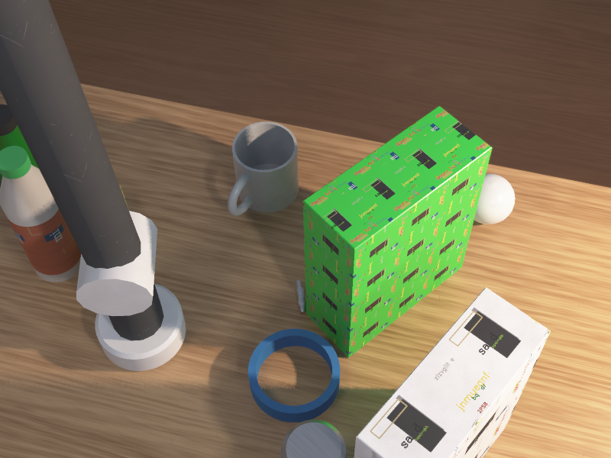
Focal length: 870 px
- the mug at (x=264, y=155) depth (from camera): 102.6 cm
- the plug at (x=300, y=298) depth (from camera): 93.0 cm
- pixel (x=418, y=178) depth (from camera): 76.8 cm
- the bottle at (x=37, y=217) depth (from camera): 85.9 cm
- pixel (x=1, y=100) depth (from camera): 110.9 cm
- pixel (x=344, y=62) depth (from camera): 210.7 cm
